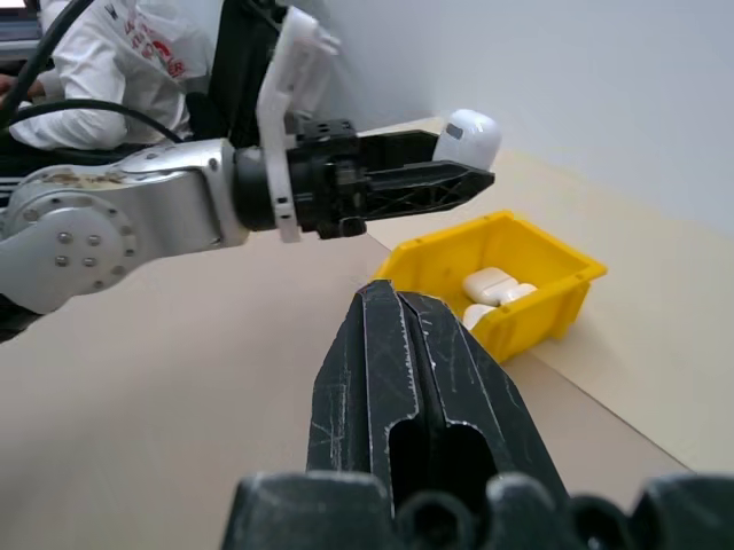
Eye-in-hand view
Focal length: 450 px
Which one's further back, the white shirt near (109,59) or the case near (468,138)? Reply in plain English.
It would be the white shirt.
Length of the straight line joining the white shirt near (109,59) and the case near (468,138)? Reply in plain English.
Roughly 110.7 cm.
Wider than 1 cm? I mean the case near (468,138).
yep
